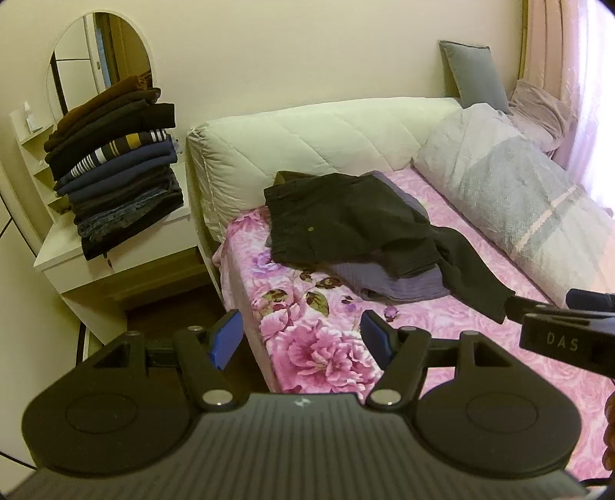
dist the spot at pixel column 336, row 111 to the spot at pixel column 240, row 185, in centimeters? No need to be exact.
about 44 centimeters
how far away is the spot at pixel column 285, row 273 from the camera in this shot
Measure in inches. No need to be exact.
about 30 inches
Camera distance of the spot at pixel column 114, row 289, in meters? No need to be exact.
about 1.09 meters
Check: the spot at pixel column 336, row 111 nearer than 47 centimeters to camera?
no
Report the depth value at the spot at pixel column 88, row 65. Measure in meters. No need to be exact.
about 1.57 meters
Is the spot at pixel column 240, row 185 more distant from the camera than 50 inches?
no
